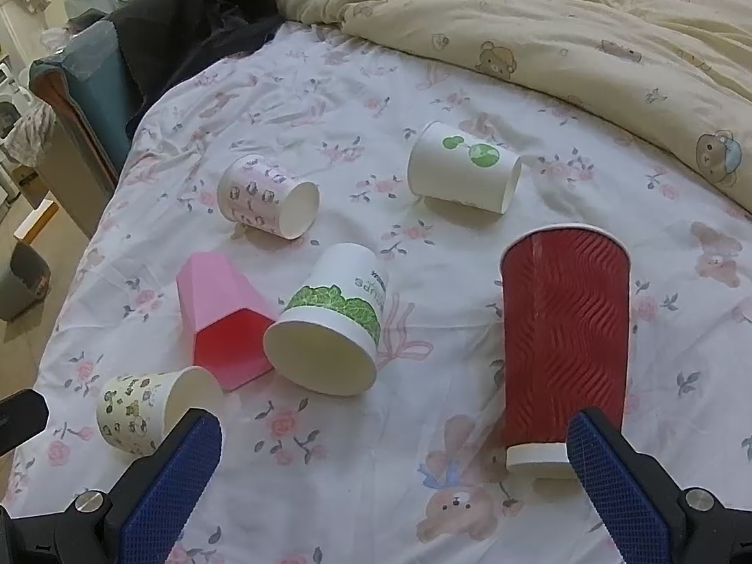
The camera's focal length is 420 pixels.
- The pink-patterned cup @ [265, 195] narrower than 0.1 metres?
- yes
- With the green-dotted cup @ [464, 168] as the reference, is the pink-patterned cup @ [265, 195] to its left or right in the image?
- left
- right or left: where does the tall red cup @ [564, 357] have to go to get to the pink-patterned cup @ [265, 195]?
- left
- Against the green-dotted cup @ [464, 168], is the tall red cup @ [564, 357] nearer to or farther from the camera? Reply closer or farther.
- closer
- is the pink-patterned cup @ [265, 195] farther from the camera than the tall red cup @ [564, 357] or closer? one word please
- farther
